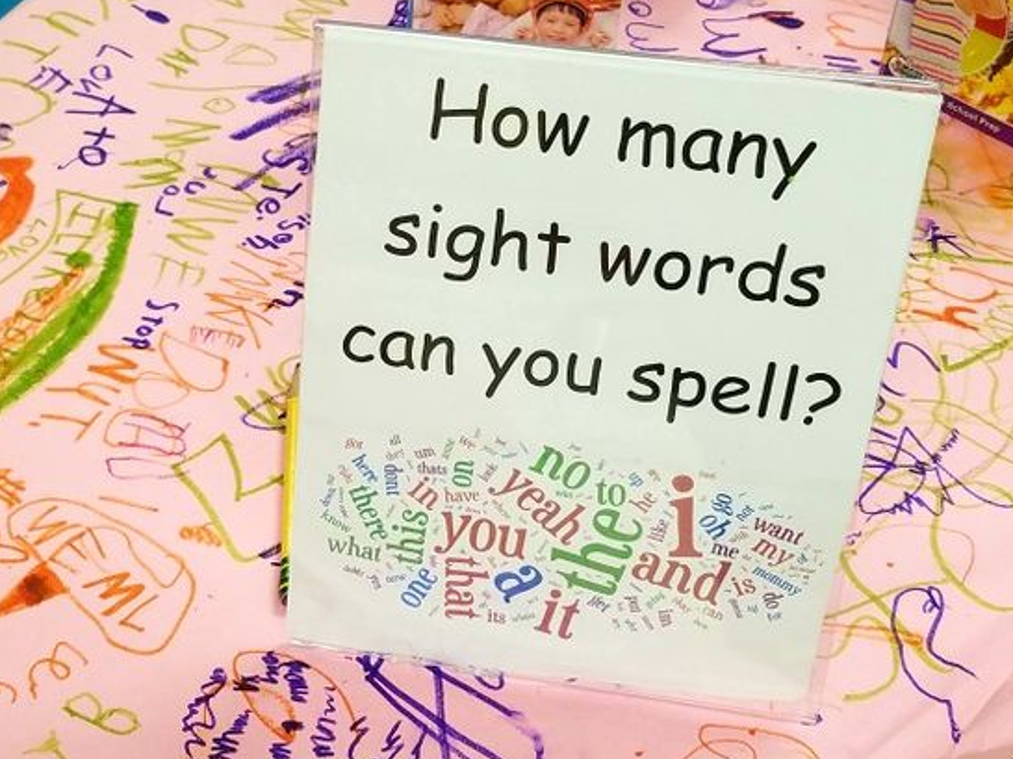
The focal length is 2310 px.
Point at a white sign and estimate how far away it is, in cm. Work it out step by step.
Position in the image: (589, 355)
Endpoints: (494, 667), (683, 65)
Span in the image = √((683 − 494)² + (667 − 65)²) = 631 px
Actual span ≈ 23.4 cm
Depth = focal length × actual span ÷ span in the image = 2310 × 23.4 ÷ 631 = 85.7 cm
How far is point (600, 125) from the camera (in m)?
0.826
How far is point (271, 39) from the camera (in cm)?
116.8
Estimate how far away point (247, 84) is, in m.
1.141
